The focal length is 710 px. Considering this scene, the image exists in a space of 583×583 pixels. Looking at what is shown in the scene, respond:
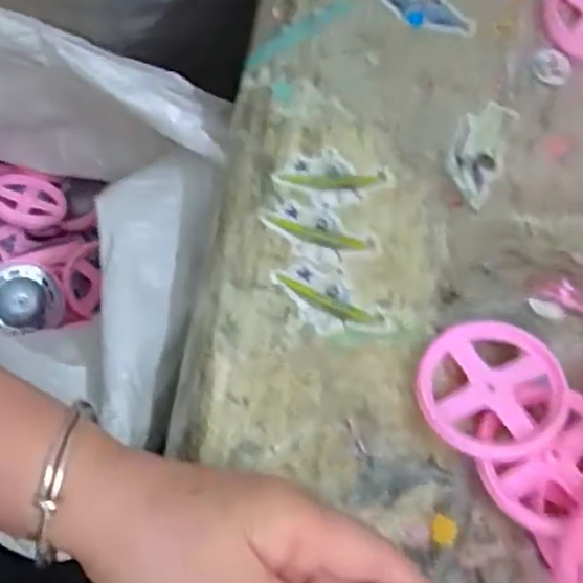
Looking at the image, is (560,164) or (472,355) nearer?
(472,355)

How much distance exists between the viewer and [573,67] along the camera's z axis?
420mm

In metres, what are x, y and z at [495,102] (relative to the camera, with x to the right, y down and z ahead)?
(0.114, -0.107, 0.402)

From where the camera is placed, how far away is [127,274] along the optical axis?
1.256 ft

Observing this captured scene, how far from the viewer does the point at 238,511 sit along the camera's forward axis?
0.861ft

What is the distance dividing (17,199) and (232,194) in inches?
11.81

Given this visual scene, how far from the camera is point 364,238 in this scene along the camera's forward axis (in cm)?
36.9

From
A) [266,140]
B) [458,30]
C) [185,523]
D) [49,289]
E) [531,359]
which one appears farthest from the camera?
[49,289]

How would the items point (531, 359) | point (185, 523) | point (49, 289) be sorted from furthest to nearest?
1. point (49, 289)
2. point (531, 359)
3. point (185, 523)

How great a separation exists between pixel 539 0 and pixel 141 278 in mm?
293

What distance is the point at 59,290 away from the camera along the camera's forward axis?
1.788 feet

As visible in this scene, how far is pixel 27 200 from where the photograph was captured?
59.1 centimetres

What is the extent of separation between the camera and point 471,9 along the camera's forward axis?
42.2 cm

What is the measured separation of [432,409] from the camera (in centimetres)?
32.9

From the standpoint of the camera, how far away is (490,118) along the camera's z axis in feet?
1.309

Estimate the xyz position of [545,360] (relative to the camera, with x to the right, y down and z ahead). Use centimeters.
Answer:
(11.6, 3.1, 33.6)

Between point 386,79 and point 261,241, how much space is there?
4.89 inches

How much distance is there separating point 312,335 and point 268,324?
0.87 inches

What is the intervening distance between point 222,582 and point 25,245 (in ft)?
1.401

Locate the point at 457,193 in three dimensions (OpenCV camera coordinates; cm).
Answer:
(8.8, -5.2, 38.1)

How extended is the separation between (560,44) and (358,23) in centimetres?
12.1

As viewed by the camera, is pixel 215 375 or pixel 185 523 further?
pixel 215 375

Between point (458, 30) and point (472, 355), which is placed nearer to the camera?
point (472, 355)
